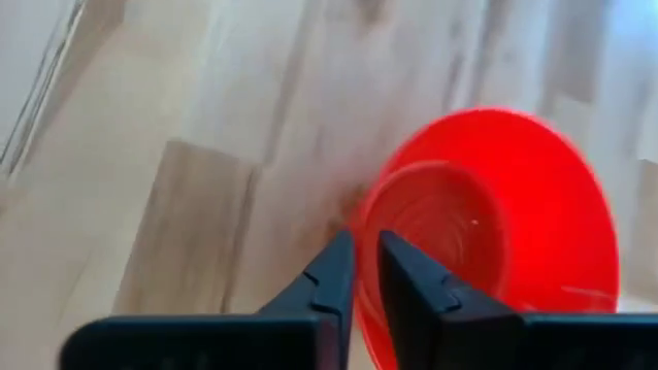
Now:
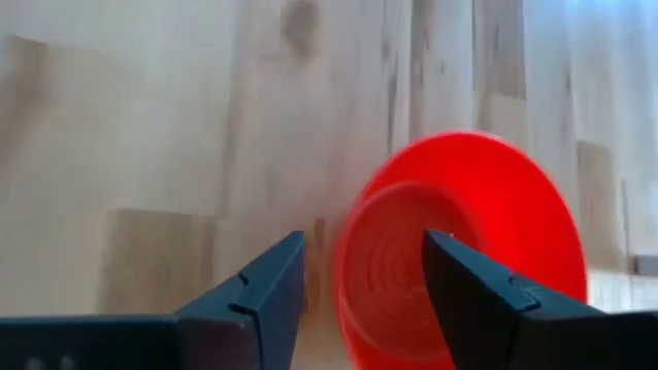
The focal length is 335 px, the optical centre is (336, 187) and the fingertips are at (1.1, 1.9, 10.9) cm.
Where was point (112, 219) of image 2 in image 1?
[165, 149]
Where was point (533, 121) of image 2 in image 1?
[597, 128]
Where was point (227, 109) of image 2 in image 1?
[288, 58]
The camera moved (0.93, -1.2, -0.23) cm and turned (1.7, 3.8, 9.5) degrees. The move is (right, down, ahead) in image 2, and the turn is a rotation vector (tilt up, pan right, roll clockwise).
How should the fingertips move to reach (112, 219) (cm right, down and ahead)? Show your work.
Same point in image 1: (165, 149)
Lens distortion: small
Corrected for the turn = (165, 149) rotated by (-1.7, -3.8, -9.5) degrees = (133, 189)
Shift in y = 189 - 219 = -30 px
Pixels from centre = 189 - 187 = 2 px
Depth = (focal length · move down - pixels from centre · move ahead) / shift = (335 · (-1.2) - 2 · (-0.23)) / (-30) = (-402 - (-0.46)) / (-30) = -401.54 / (-30) = 13.4 cm
Right of the camera = (x - centre x) · depth / focal length = (112 - 336) · 13.4 / 335 = -9.0 cm
Down from the camera = (y - centre y) · depth / focal length = (219 - 187) · 13.4 / 335 = 1.3 cm
From the fingertips = (right, down, depth) - fingertips = (-9.0, 1.3, 13.4) - (1.1, 1.9, 10.9) = (-10.1, -0.6, 2.5) cm
Is that point where the fingertips would close? no
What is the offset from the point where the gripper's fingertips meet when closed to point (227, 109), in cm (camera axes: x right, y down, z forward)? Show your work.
Same point in image 1: (288, 58)
Lens distortion: small
Corrected for the turn = (288, 58) rotated by (-1.7, -3.8, -9.5) degrees = (246, 79)
Shift in y = 79 - 109 = -30 px
Pixels from centre = 79 - 187 = -108 px
Depth = (focal length · move down - pixels from centre · move ahead) / shift = (335 · (-1.2) - (-108) · (-0.23)) / (-30) = (-402 - 24.84) / (-30) = -426.84 / (-30) = 14.2 cm
Right of the camera = (x - centre x) · depth / focal length = (227 - 336) · 14.2 / 335 = -4.6 cm
Down from the camera = (y - centre y) · depth / focal length = (109 - 187) · 14.2 / 335 = -3.3 cm
From the fingertips = (right, down, depth) - fingertips = (-4.6, -3.3, 14.2) - (1.1, 1.9, 10.9) = (-5.7, -5.2, 3.3) cm
Is that point where the fingertips would close? no
